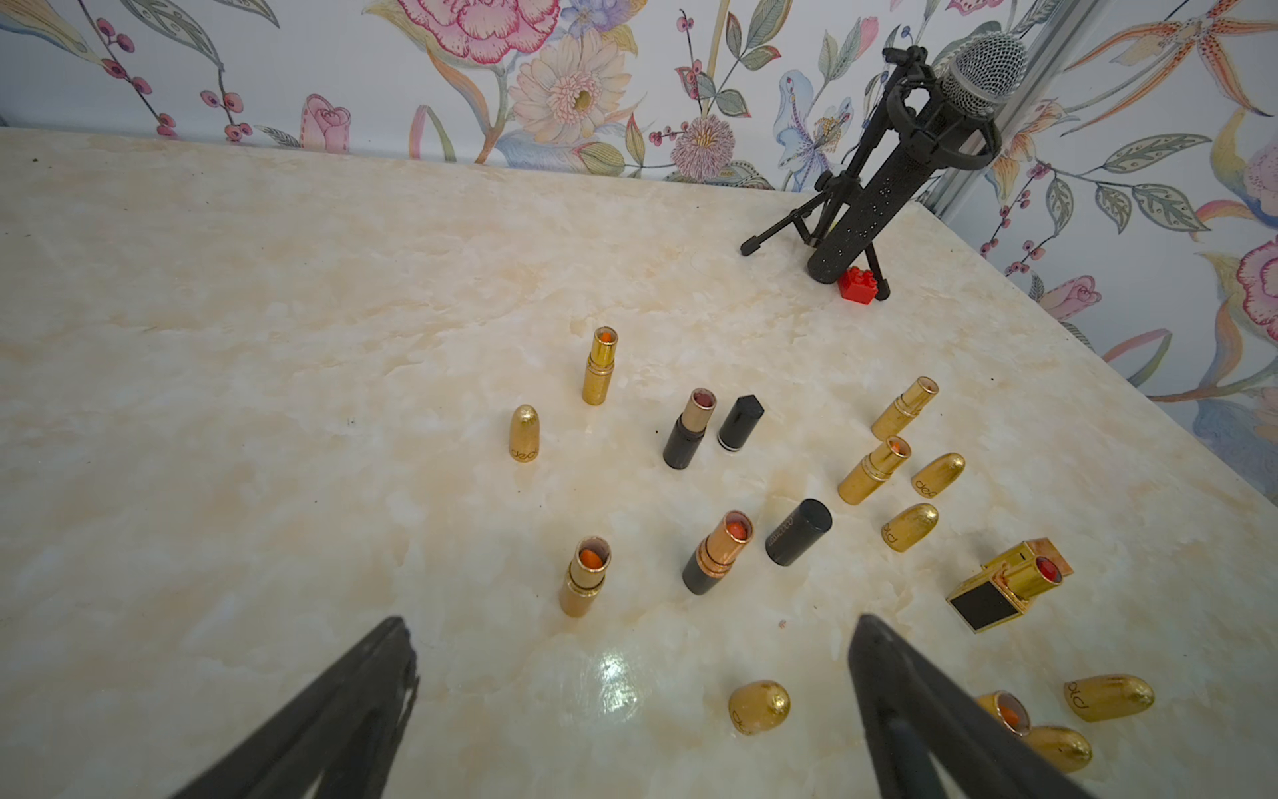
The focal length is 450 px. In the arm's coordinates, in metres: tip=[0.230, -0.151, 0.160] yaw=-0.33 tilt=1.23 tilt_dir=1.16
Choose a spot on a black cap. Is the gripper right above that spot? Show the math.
Black cap: pixel (747, 411)
Where the gripper would land: (559, 745)
Offset right in the image ≈ 0.105 m
Offset up in the image ≈ 0.171 m
Image right, in the arm's axes = (cos(yaw), sin(yaw)) = (cos(-0.33), sin(-0.33)) = (0.946, -0.324)
Image up, in the arm's axes = (-sin(yaw), cos(yaw)) = (0.324, 0.946)
Move = offset right * image right + offset up * image up = 0.105 * (0.946, -0.324) + 0.171 * (0.324, 0.946) = (0.155, 0.128) m
Goal = tip + move = (0.230, -0.151) + (0.155, 0.128) = (0.385, -0.023) m
Length of the move = sqrt(0.155^2 + 0.128^2) = 0.201 m
Lined up (within 0.02 m)? 0.201 >= 0.02, so no
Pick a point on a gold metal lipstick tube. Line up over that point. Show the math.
Gold metal lipstick tube: pixel (876, 467)
Where the gripper would land: (559, 745)
Offset right in the image ≈ 0.192 m
Offset up in the image ≈ 0.141 m
Image right, in the arm's axes = (cos(yaw), sin(yaw)) = (cos(-0.33), sin(-0.33)) = (0.946, -0.324)
Image up, in the arm's axes = (-sin(yaw), cos(yaw)) = (0.324, 0.946)
Move = offset right * image right + offset up * image up = 0.192 * (0.946, -0.324) + 0.141 * (0.324, 0.946) = (0.227, 0.071) m
Goal = tip + move = (0.230, -0.151) + (0.227, 0.071) = (0.457, -0.080) m
Length of the move = sqrt(0.227^2 + 0.071^2) = 0.238 m
Already lined up (within 0.02 m)? 0.238 >= 0.02, so no
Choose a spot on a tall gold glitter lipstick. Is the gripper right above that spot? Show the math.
Tall gold glitter lipstick: pixel (606, 337)
Where the gripper would land: (559, 745)
Offset right in the image ≈ 0.002 m
Offset up in the image ≈ 0.200 m
Image right, in the arm's axes = (cos(yaw), sin(yaw)) = (cos(-0.33), sin(-0.33)) = (0.946, -0.324)
Image up, in the arm's axes = (-sin(yaw), cos(yaw)) = (0.324, 0.946)
Move = offset right * image right + offset up * image up = 0.002 * (0.946, -0.324) + 0.200 * (0.324, 0.946) = (0.067, 0.189) m
Goal = tip + move = (0.230, -0.151) + (0.067, 0.189) = (0.297, 0.038) m
Length of the move = sqrt(0.067^2 + 0.189^2) = 0.201 m
Lined up (within 0.02 m)? 0.201 >= 0.02, so no
